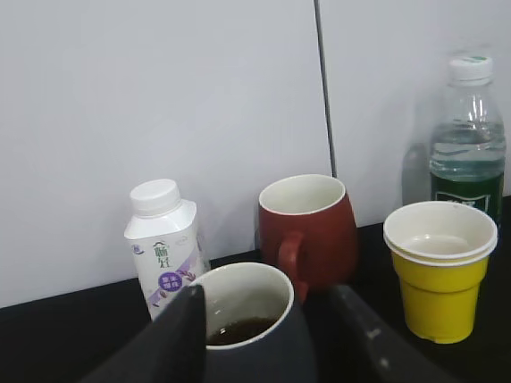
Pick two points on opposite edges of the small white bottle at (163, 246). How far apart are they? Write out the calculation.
True size ≈ 5.5 cm
Endpoints: (132, 256), (199, 235)
Apparent size = √((199 − 132)² + (256 − 235)²) = 70 px
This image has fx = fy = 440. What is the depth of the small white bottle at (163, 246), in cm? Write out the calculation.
Depth = focal length × true size / apparent size = 440 × 5.5 / 70 = 34.6 cm
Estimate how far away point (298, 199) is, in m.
0.399
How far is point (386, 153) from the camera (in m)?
0.438
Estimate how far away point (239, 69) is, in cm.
39.1
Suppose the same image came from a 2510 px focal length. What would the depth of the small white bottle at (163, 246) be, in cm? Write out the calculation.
Depth = focal length × true size / apparent size = 2510 × 5.5 / 70 = 197.2 cm
